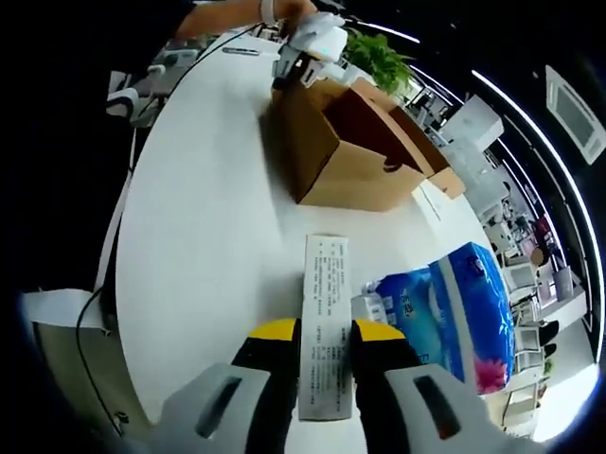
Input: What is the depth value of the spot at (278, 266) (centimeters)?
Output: 17 cm from the camera.
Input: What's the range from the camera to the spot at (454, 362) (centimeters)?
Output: The depth is 11 cm.
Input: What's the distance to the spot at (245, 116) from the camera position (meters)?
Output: 0.27 m.
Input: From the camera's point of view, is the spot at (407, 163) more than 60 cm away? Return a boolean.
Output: false
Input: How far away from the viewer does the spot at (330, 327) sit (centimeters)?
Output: Estimated at 10 cm.
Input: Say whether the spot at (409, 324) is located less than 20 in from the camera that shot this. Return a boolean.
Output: true
